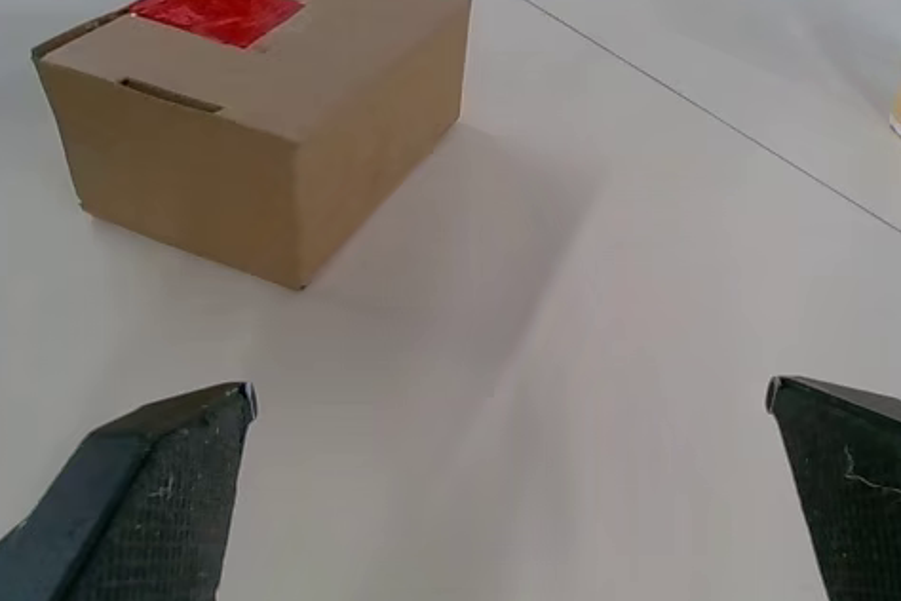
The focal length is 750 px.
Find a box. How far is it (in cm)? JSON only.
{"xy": [242, 111], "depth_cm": 21.2}
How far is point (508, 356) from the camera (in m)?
0.243
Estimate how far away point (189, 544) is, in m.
0.080
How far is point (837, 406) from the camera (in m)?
0.086
